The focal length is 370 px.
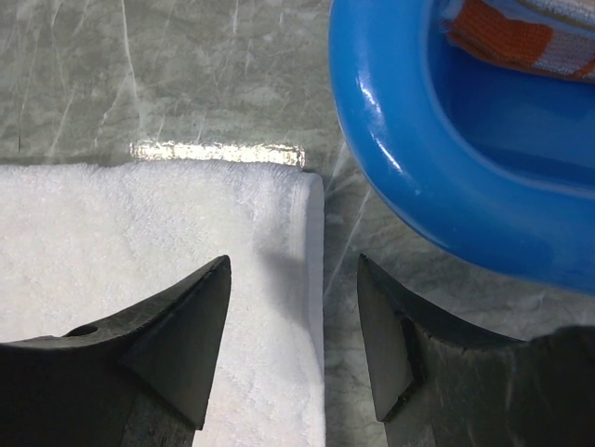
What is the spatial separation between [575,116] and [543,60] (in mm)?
33

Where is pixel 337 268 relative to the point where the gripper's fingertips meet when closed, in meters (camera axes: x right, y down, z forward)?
(0.022, 0.007, 0.047)

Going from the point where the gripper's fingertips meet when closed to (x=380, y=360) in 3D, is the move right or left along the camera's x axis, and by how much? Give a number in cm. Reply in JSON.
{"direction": "right", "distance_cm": 2.6}

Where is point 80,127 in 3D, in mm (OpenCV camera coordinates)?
(-133, -56, 214)

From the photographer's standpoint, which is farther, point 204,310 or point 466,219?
point 204,310

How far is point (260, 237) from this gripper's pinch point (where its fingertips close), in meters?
0.036

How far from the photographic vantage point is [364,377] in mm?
201

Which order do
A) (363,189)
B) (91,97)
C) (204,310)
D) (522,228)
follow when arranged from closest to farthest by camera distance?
(522,228)
(204,310)
(363,189)
(91,97)

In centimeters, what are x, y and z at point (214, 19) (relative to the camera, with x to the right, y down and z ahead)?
(-4.8, -10.7, 19.3)

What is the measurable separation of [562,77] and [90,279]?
265mm

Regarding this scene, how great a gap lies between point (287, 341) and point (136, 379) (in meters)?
0.127

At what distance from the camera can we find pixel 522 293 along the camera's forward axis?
0.181 m

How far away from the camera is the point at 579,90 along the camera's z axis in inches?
6.26

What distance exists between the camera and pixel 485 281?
0.603ft

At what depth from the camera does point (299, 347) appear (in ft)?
0.616

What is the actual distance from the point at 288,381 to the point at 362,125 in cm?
16.5

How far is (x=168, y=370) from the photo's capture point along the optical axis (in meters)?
0.084

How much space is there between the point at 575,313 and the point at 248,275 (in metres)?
0.163

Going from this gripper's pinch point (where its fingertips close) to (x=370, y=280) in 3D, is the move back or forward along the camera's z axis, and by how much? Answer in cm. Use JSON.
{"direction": "back", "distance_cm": 3.2}

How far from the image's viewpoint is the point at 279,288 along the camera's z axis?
18.4 cm

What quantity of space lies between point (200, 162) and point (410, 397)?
0.152m

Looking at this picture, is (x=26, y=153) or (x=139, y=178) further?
(x=26, y=153)

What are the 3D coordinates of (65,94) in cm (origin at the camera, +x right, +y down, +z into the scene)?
(-14.1, -7.5, 21.3)

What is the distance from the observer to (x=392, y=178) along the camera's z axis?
0.066 m

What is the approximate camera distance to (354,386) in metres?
0.202

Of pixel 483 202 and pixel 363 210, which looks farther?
pixel 363 210

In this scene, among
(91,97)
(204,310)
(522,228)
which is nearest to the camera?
(522,228)
